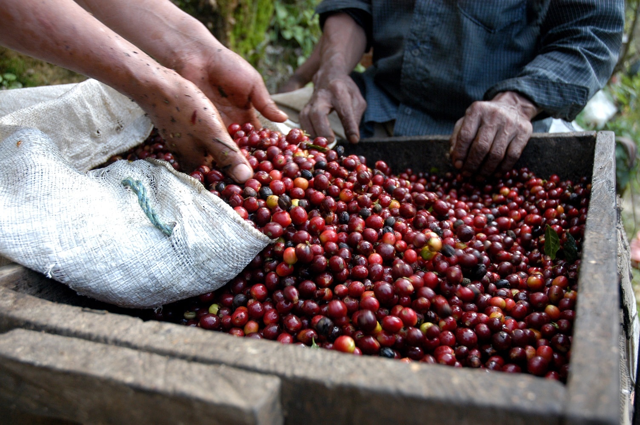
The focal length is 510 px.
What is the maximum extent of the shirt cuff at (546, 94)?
0.120 m.
